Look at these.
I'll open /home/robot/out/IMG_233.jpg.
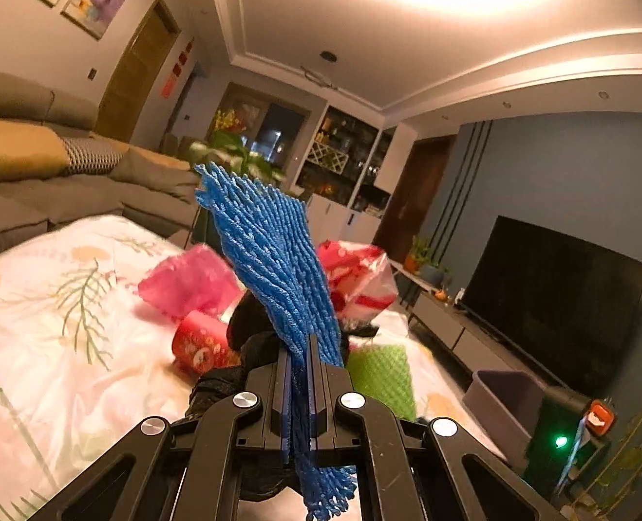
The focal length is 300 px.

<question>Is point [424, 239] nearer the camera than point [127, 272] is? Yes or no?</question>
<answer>No.</answer>
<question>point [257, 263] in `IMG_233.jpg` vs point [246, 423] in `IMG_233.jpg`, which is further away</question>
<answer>Point [257, 263] in `IMG_233.jpg`.</answer>
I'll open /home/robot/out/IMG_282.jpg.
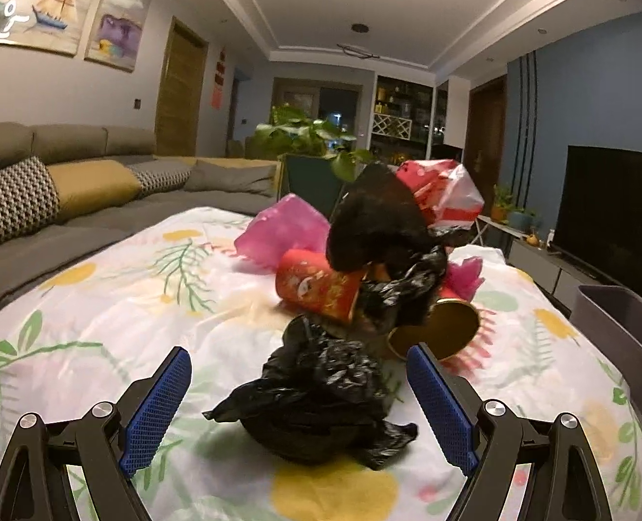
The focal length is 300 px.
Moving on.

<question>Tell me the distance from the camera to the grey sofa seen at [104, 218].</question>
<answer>1077 mm.</answer>
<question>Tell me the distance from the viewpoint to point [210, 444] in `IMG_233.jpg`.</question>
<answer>55 mm.</answer>
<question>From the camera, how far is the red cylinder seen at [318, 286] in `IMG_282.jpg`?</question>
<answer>252 mm.</answer>
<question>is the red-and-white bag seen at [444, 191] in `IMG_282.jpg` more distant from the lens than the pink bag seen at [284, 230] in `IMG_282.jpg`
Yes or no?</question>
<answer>No.</answer>
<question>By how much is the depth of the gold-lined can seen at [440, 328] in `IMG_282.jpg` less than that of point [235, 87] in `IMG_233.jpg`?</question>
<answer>4055 mm.</answer>
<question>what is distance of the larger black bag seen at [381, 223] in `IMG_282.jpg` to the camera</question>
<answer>239 mm.</answer>
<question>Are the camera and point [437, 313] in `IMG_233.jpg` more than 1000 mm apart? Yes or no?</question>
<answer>Yes.</answer>
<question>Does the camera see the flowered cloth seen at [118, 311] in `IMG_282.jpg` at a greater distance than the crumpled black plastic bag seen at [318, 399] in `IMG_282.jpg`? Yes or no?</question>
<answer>Yes.</answer>
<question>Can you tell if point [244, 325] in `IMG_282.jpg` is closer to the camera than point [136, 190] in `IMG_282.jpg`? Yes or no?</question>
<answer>Yes.</answer>
